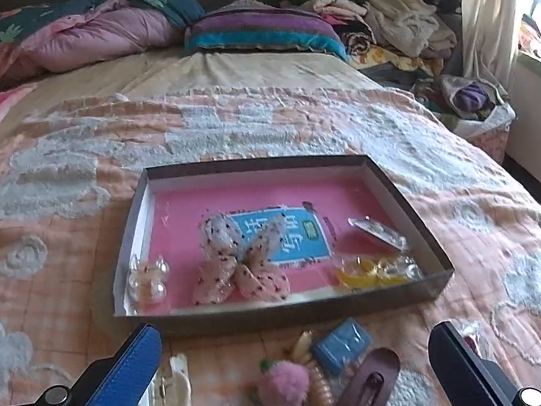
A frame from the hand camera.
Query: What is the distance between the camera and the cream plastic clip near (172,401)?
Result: About 19.1 centimetres from the camera.
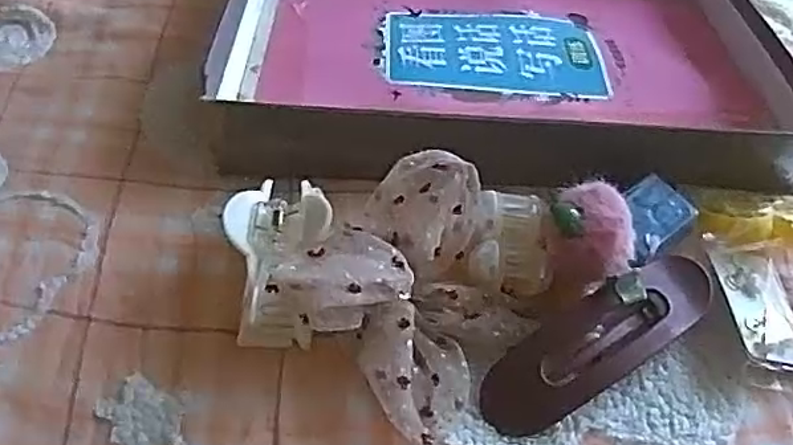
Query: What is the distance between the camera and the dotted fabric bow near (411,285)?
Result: About 28.9 centimetres from the camera.
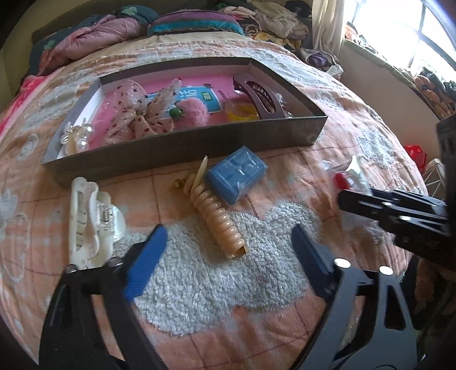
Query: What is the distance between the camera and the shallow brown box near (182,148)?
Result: About 13.9 centimetres from the camera.
